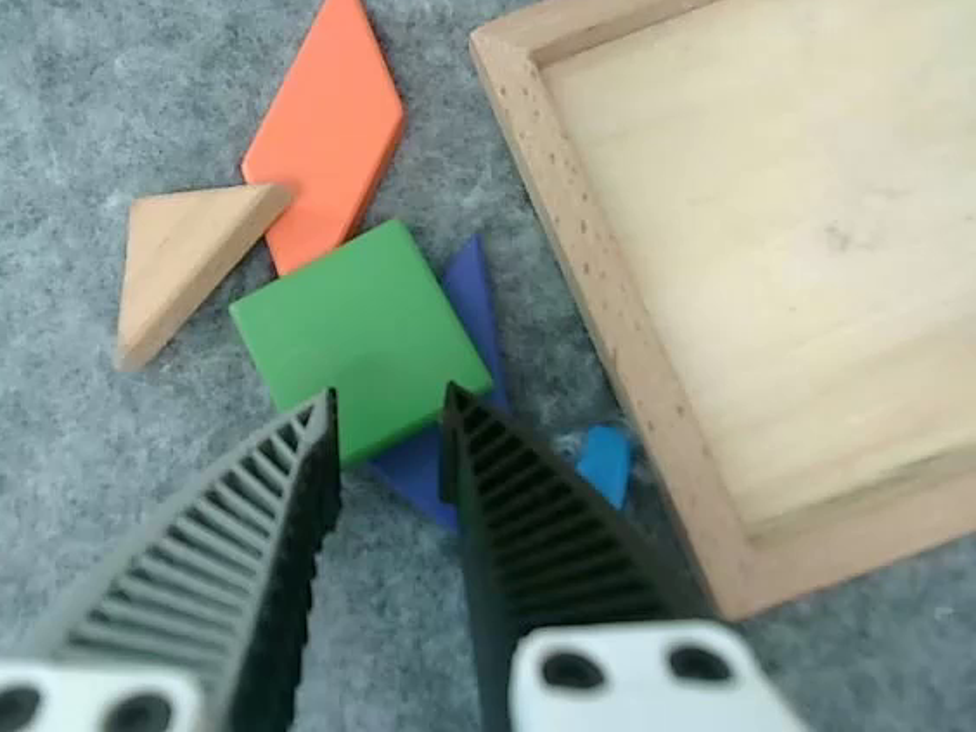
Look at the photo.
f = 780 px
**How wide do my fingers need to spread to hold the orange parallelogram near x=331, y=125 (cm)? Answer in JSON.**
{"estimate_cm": 2.7}

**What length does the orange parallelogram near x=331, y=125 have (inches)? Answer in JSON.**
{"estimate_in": 1.9}

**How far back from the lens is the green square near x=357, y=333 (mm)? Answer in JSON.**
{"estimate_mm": 137}

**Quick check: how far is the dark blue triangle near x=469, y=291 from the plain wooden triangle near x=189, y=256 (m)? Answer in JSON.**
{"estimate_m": 0.055}

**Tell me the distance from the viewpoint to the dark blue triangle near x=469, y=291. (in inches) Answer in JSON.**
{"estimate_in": 5.8}

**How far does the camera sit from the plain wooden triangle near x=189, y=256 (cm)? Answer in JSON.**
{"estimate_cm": 15.3}

